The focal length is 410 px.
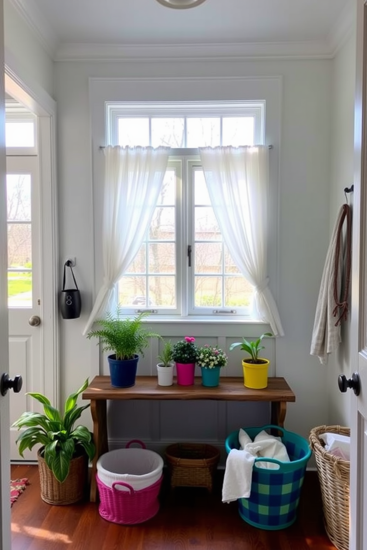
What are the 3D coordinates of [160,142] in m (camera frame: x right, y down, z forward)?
(-0.16, -0.89, 2.78)

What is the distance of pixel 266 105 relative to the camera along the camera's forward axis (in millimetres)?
2633

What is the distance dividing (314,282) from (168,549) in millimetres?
1705

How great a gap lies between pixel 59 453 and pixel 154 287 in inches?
45.7

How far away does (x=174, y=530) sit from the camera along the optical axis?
215cm

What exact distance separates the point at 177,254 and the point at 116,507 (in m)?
1.51

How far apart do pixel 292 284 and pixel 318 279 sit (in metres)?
0.17

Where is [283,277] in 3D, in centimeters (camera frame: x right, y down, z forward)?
(65, 2, 268)

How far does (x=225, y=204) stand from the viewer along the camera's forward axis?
103 inches

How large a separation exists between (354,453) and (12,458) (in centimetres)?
232

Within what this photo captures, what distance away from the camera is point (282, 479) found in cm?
207

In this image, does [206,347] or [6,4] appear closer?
[6,4]

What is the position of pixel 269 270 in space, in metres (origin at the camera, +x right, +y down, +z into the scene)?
(0.55, -0.03, 2.68)

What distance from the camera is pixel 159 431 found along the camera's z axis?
9.06 feet

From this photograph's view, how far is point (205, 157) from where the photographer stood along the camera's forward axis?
8.65 ft

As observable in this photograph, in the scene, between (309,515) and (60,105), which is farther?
(60,105)

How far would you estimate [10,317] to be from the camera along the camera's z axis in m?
2.75

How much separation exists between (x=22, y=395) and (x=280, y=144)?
7.73 feet

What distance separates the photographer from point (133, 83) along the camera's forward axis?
2.66 meters

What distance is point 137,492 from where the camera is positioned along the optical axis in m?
2.14

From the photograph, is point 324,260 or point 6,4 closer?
point 6,4
